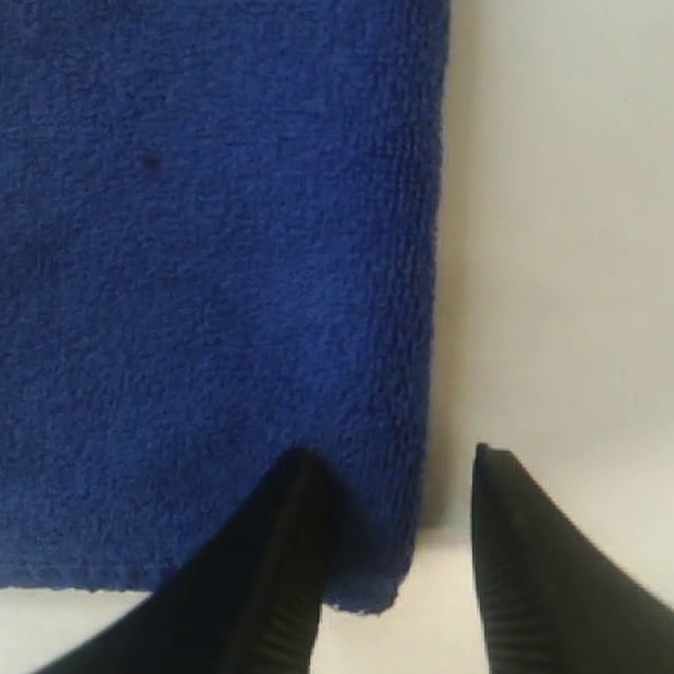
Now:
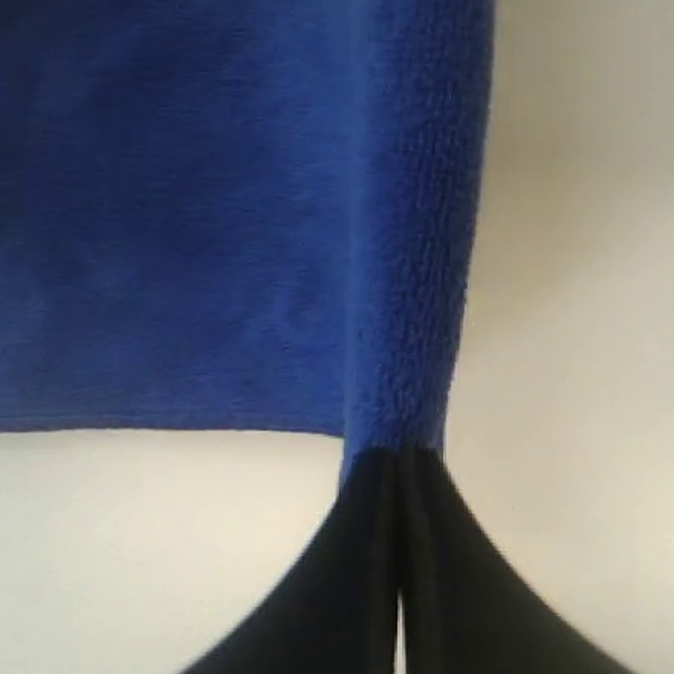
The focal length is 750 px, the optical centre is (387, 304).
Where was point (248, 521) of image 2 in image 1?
out of view
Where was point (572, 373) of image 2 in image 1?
out of view
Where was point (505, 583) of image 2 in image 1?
on the gripper
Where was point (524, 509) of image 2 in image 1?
out of view
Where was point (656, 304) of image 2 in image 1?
out of view
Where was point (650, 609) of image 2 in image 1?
out of view
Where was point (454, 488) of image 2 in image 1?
on the gripper
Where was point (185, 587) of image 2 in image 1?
out of view
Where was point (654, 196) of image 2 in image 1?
out of view
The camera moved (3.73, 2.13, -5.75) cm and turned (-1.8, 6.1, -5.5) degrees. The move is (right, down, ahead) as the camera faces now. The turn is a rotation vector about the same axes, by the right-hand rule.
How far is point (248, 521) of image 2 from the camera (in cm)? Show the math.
Same point in image 1: out of view, so can't triangulate
Estimated depth ≈ 19.9 cm
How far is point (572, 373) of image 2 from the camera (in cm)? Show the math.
Same point in image 1: out of view, so can't triangulate
Estimated depth ≈ 20.1 cm
